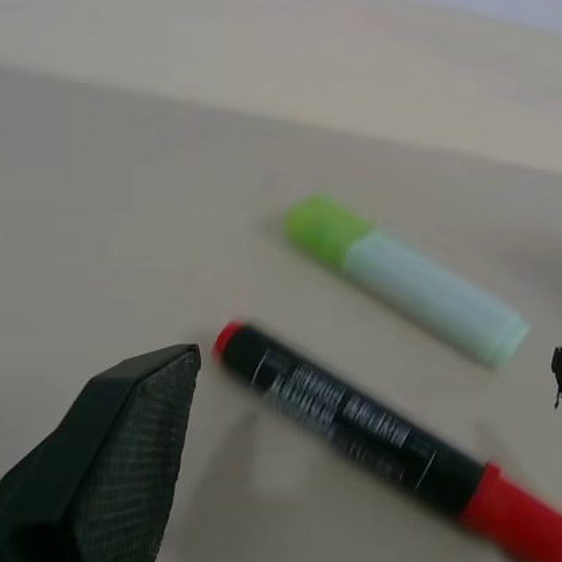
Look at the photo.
Operator: What's the real length of the pale mint-green marker near column 377, row 262, longest dimension? [centimeters]
Robot: roughly 9 cm
Operator: What depth would a depth sensor at the camera report for the pale mint-green marker near column 377, row 262? [centimeters]
Robot: roughly 18 cm
Operator: Depth of the slim red-and-black marker near column 467, row 490 from the viewer? [centimeters]
Robot: roughly 13 cm
